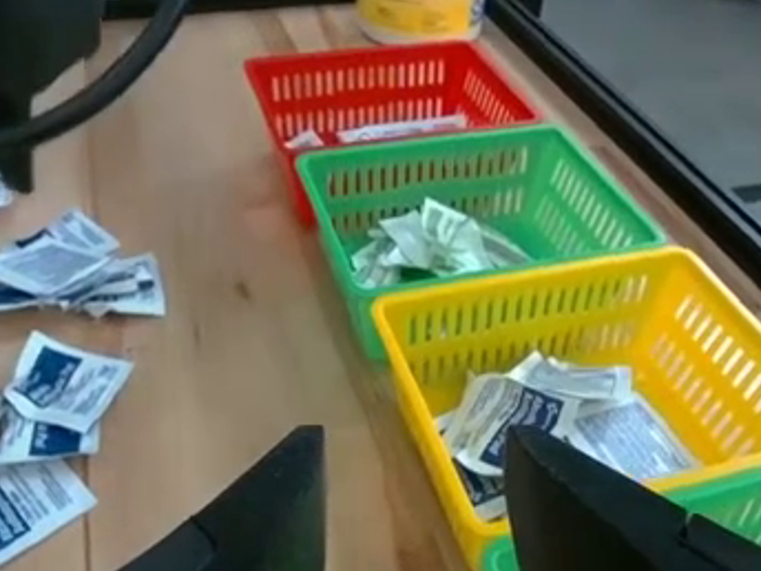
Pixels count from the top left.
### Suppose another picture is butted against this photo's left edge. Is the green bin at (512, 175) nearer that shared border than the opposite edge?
no

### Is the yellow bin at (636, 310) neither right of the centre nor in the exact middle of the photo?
no

